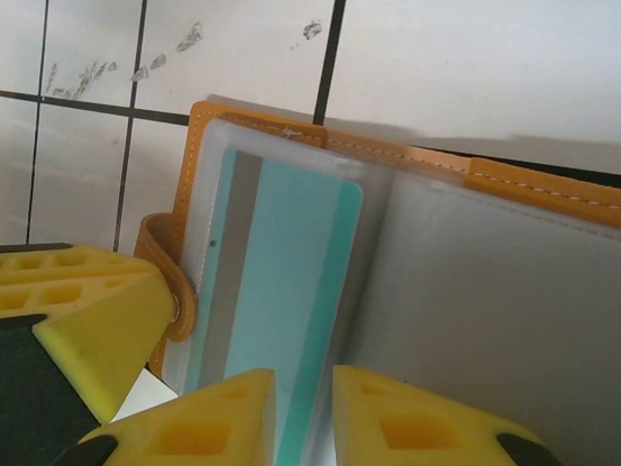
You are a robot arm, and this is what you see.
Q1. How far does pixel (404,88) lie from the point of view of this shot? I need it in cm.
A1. Around 10.8 cm.

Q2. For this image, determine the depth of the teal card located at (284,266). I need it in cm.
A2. Around 11.5 cm.

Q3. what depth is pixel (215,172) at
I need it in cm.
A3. Around 13.3 cm.

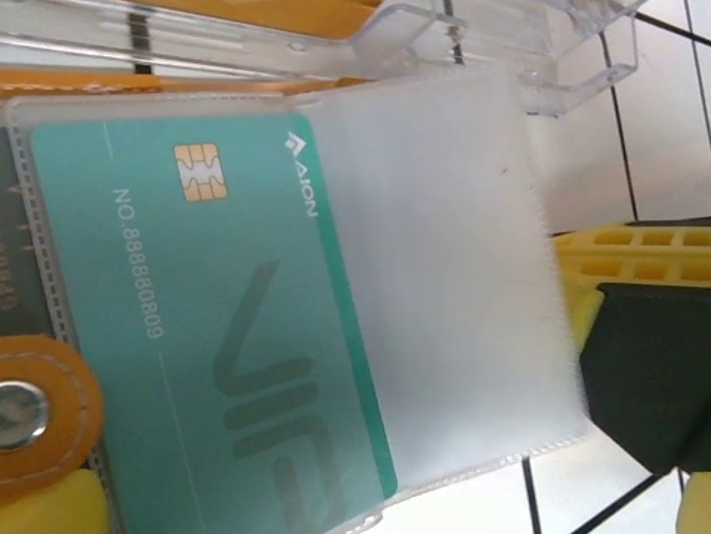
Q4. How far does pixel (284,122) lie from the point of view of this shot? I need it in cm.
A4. Around 12.6 cm.

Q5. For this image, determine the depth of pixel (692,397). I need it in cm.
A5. Around 14.0 cm.

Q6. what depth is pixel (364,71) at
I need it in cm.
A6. Around 15.8 cm.

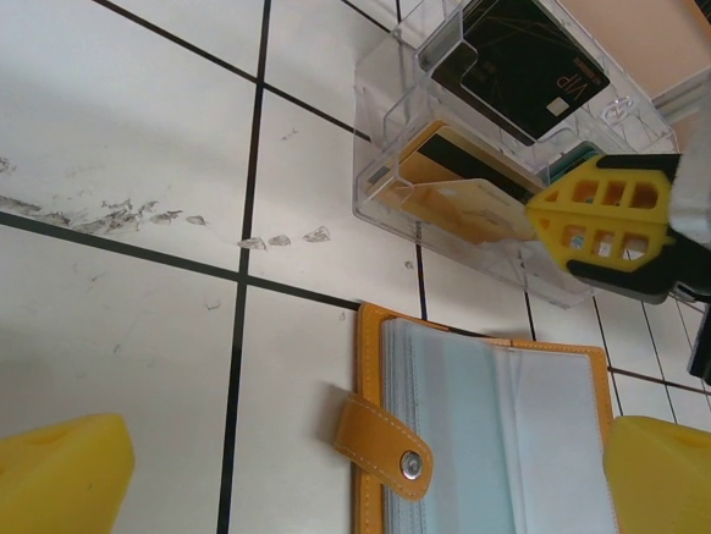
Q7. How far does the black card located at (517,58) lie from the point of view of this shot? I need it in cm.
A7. Around 22.9 cm.

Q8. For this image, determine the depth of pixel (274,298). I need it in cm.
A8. Around 19.1 cm.

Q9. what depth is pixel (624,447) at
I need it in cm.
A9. Around 8.7 cm.

